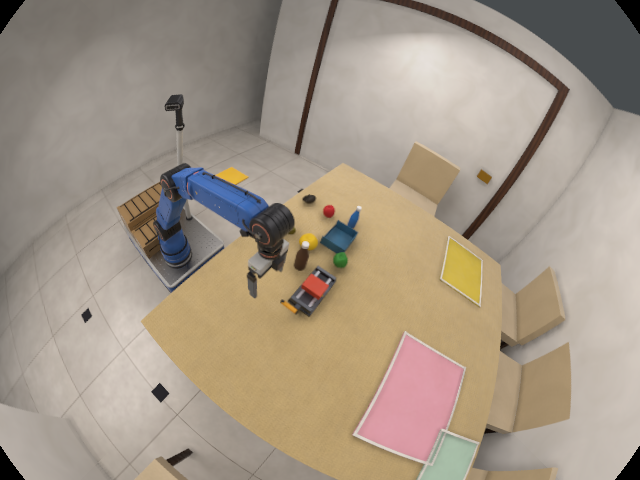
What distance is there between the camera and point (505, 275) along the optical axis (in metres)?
2.057

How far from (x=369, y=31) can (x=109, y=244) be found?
133.18 inches

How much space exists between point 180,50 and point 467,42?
315.2 cm

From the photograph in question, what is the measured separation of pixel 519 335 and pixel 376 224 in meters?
1.550

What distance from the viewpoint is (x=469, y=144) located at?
6.190 ft

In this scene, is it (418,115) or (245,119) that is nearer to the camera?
(418,115)

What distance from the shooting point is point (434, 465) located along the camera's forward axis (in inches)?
20.00

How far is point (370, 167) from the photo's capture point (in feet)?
8.897

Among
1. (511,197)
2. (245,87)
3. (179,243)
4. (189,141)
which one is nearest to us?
(179,243)

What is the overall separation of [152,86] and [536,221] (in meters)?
4.758

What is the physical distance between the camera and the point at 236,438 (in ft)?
3.145

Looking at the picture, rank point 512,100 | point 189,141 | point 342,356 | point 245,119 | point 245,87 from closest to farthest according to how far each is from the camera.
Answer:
1. point 342,356
2. point 512,100
3. point 189,141
4. point 245,87
5. point 245,119

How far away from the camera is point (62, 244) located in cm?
129.6

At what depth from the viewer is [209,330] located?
2.433 ft

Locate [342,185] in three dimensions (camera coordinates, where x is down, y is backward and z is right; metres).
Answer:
(-0.375, -1.544, 0.155)

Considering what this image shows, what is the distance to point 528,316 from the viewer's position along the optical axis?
125.6 centimetres

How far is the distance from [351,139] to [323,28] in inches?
57.77

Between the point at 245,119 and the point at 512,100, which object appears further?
the point at 245,119

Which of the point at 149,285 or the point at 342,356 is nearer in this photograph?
the point at 342,356

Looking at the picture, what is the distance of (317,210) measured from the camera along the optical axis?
131.0cm

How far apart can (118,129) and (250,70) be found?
7.281 ft

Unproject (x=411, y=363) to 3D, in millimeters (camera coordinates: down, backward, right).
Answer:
(521, -817, 386)

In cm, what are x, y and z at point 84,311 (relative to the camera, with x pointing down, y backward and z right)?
(57.6, -107.6, -189.8)
